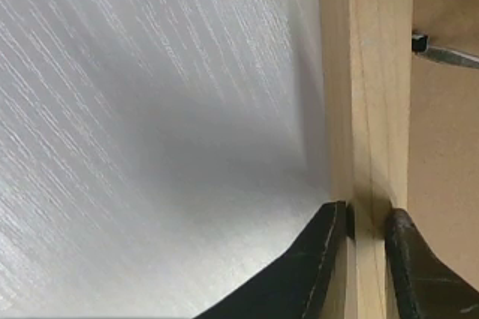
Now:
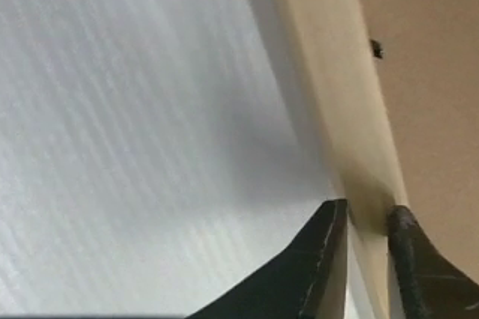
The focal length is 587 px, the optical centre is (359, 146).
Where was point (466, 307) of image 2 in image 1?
on the gripper
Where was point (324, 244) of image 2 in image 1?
on the gripper
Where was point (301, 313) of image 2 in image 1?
on the gripper
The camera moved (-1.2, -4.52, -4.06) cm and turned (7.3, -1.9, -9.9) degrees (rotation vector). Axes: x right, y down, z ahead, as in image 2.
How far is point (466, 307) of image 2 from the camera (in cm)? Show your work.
Same point in image 1: it moves with the camera, so can't triangulate
Estimated depth ≈ 8.3 cm
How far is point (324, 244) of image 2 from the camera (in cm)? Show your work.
Same point in image 1: it moves with the camera, so can't triangulate
Estimated depth ≈ 11.3 cm
